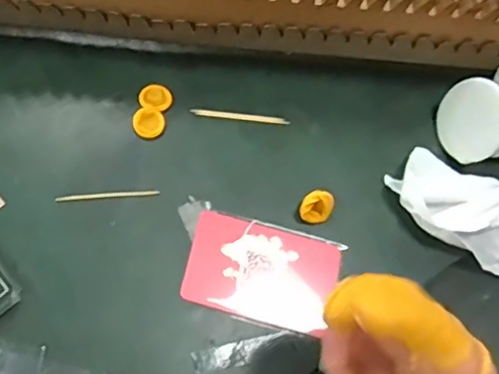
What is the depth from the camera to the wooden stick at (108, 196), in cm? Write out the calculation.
Opposite edges: (54, 199), (160, 192)
Physical size across the view ≈ 6.4 cm
Size in the image = √((160 - 54)² + (199 - 192)²) = 106 px
Focal length ≈ 570 px
Depth = focal length · physical size / size in the image = 570 · 6.4 / 106 = 34.4 cm
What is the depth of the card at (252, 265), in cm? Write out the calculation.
Opposite edges: (191, 241), (338, 281)
Physical size across the view ≈ 8.8 cm
Size in the image = √((338 - 191)² + (281 - 241)²) = 152 px
Depth = focal length · physical size / size in the image = 570 · 8.8 / 152 = 33.0 cm
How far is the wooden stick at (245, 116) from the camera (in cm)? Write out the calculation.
Opposite edges: (189, 111), (289, 122)
Physical size across the view ≈ 6.7 cm
Size in the image = √((289 - 189)² + (122 - 111)²) = 101 px
Depth = focal length · physical size / size in the image = 570 · 6.7 / 101 = 37.8 cm
